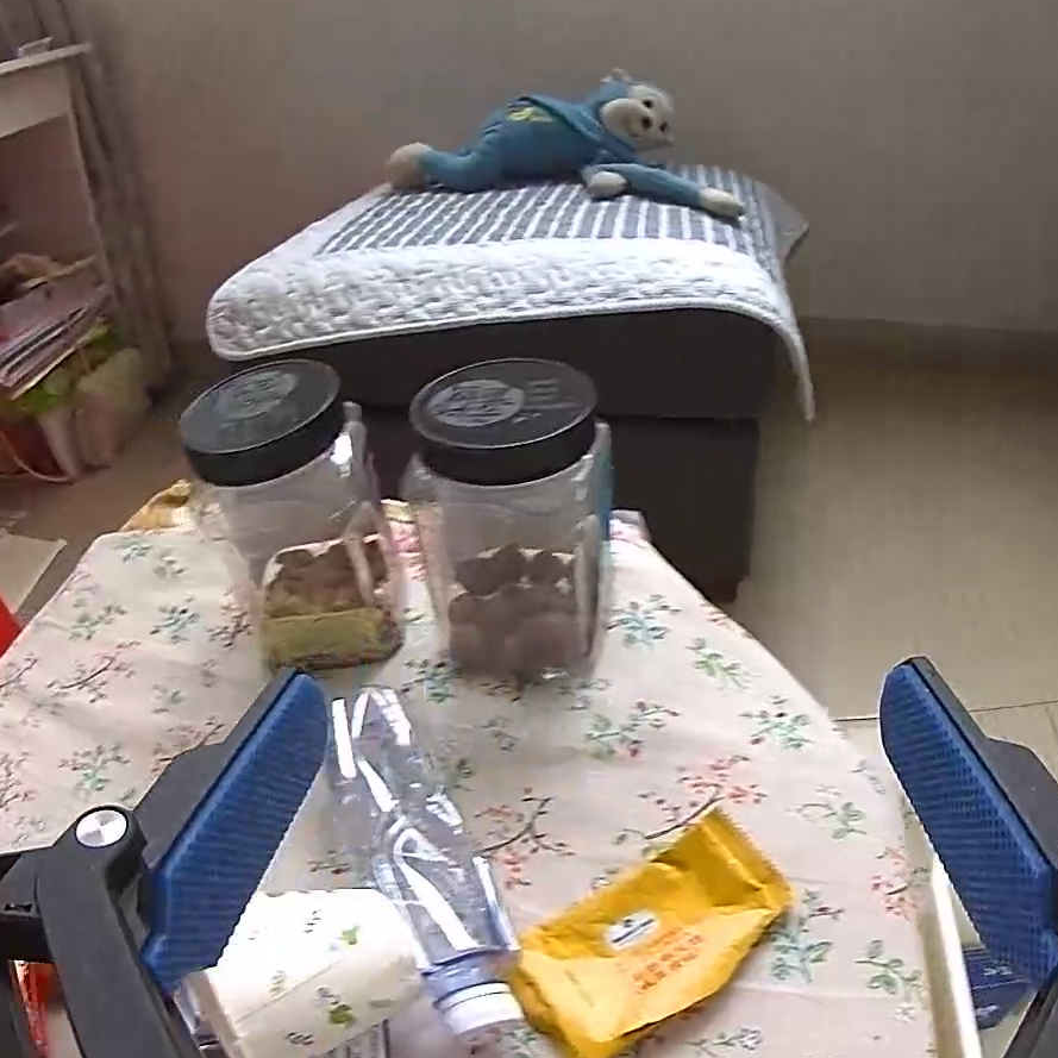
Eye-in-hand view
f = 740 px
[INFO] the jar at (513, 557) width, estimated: 98mm
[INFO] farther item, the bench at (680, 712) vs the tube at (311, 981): the bench
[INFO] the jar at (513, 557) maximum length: 182mm
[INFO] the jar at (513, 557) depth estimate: 362mm
